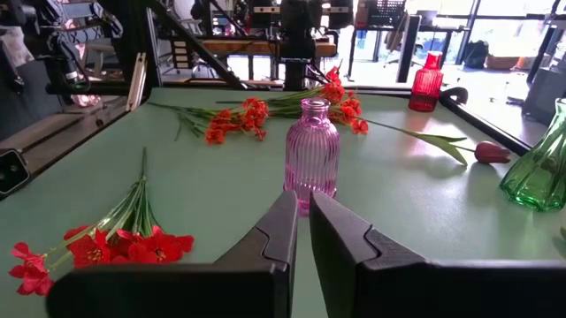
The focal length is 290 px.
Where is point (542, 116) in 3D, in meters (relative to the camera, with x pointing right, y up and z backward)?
(2.654, 0.408, -2.882)

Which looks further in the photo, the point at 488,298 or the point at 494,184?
the point at 494,184

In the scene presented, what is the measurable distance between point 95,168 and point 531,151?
1.888ft

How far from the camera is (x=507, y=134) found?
0.502 metres

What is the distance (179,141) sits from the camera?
1.577 ft

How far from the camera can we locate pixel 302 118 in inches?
11.81

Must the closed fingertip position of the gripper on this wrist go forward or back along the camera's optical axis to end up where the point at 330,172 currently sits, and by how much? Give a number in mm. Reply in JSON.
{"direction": "forward", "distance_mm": 204}

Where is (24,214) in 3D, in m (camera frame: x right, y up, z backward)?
(-0.285, -0.064, -0.316)

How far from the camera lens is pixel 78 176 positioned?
0.385 meters

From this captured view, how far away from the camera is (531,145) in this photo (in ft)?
1.538

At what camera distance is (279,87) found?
0.743 meters

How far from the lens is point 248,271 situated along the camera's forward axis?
3.5cm

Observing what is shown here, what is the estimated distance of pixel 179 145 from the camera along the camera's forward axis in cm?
46.7

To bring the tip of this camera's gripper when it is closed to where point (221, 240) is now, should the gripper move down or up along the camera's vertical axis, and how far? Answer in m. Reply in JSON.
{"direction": "down", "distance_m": 0.065}

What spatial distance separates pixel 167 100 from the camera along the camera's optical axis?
0.666 meters

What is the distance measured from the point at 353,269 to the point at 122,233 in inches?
9.73

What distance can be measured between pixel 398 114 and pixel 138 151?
514 millimetres

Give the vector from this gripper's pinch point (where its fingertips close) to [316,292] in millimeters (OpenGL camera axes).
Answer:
(18, -94, -126)

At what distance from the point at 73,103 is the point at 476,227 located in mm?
823

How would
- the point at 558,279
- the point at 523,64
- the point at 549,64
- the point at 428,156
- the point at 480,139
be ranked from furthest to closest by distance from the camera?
the point at 523,64 → the point at 549,64 → the point at 480,139 → the point at 428,156 → the point at 558,279

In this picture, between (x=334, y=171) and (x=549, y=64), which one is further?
(x=549, y=64)

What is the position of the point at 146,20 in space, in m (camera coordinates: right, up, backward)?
(-0.307, 0.309, -0.648)

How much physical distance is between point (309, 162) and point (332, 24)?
14.11 inches

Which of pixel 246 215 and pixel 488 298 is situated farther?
pixel 246 215

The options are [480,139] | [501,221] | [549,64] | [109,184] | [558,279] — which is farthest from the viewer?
[549,64]

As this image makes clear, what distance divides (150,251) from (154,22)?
2.012ft

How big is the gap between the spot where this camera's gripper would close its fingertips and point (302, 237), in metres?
0.193
